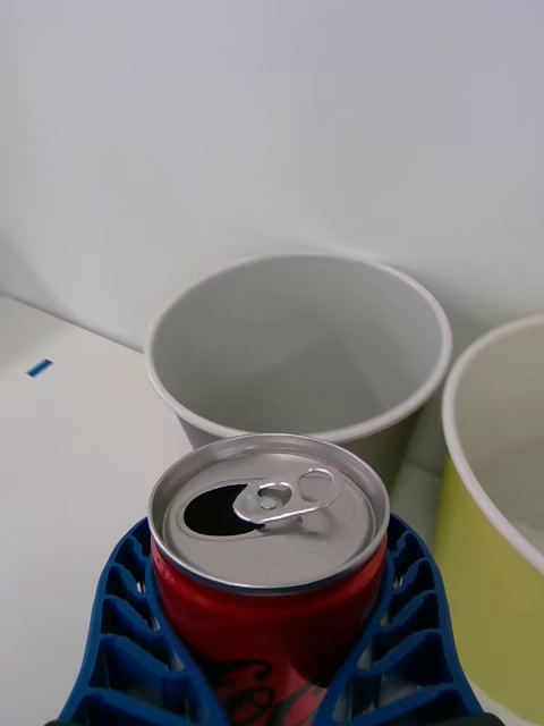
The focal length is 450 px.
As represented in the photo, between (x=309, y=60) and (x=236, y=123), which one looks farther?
(x=236, y=123)

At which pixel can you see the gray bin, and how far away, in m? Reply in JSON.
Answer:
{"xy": [297, 346], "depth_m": 0.428}

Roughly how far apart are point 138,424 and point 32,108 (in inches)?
14.53

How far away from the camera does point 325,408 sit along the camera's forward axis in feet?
1.49

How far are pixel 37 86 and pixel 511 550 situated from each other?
558mm

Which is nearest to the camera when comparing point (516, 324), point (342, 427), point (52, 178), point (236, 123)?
point (516, 324)

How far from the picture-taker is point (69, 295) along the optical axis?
68.0 cm

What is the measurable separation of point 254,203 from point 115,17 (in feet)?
0.60

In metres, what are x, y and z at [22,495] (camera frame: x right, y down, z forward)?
(-0.273, 0.144, 0.491)

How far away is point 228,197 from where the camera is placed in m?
0.40

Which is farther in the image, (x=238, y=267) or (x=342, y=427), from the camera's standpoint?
(x=342, y=427)

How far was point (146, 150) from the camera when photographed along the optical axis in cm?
41.9

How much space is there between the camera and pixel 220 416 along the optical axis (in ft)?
1.30

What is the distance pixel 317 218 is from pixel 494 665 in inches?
13.47

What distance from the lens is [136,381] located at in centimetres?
61.5

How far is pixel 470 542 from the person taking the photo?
0.769ft

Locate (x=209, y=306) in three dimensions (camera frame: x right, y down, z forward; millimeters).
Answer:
(-50, -51, 381)

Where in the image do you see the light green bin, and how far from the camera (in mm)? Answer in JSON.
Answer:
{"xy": [495, 477], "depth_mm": 358}

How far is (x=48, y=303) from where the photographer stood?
0.74 meters
